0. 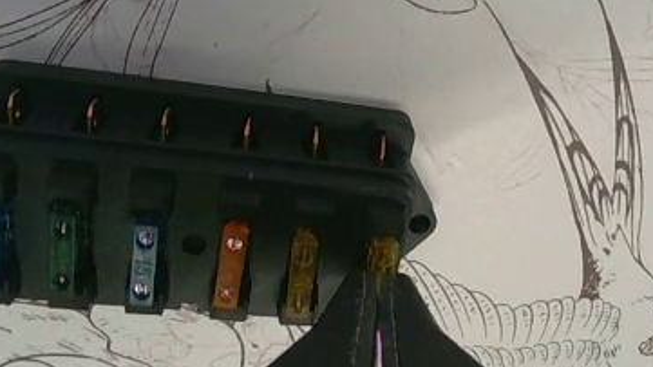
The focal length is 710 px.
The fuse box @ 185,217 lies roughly 3.9 centimeters from the fingertips.
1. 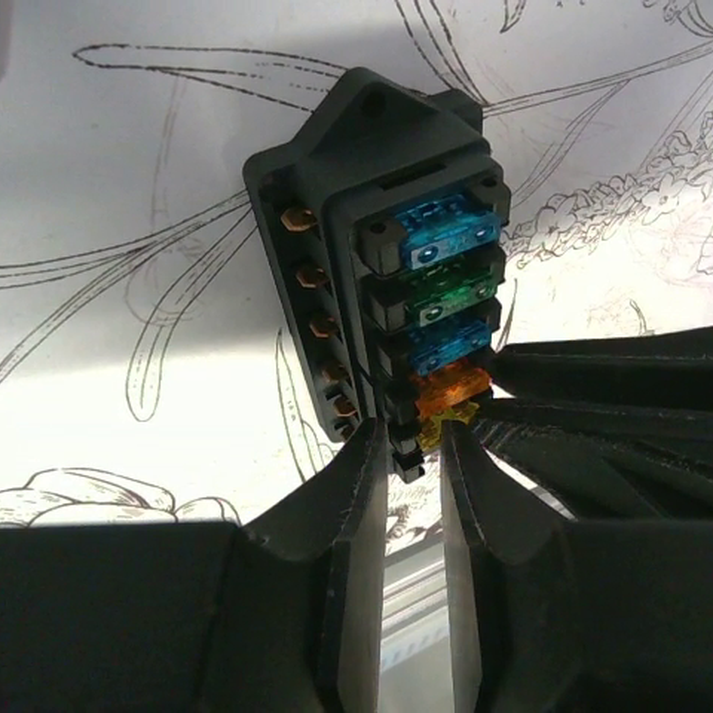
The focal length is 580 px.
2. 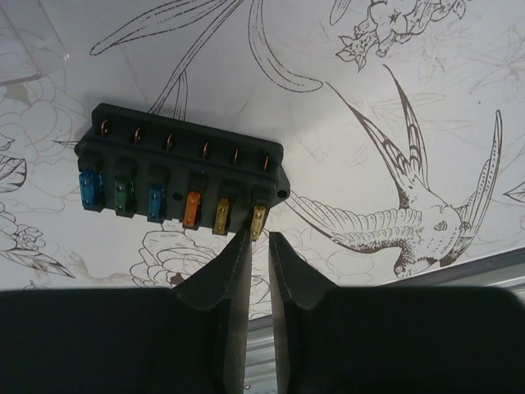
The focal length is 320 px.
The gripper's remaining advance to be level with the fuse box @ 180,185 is 2.0 centimeters.
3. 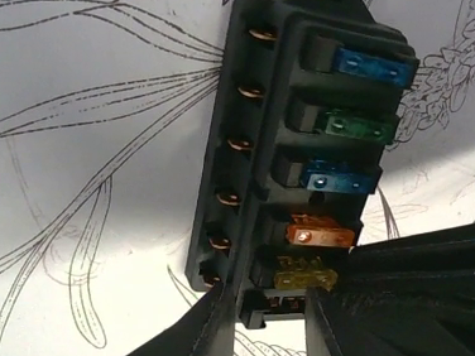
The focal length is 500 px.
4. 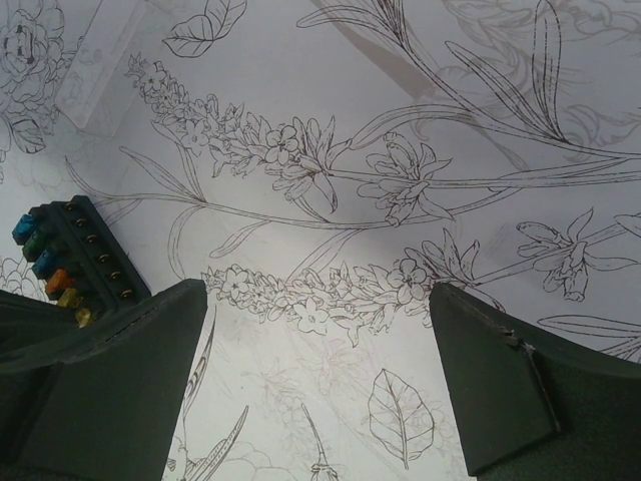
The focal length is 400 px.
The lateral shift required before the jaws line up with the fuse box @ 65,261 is 15.7 centimeters left.
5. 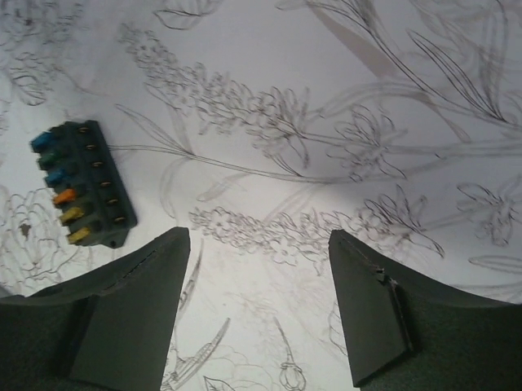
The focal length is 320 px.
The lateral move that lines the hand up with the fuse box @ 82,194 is 13.1 centimeters left.
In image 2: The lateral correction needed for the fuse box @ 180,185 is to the left.
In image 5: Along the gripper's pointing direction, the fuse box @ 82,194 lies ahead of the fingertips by 7.3 centimeters.
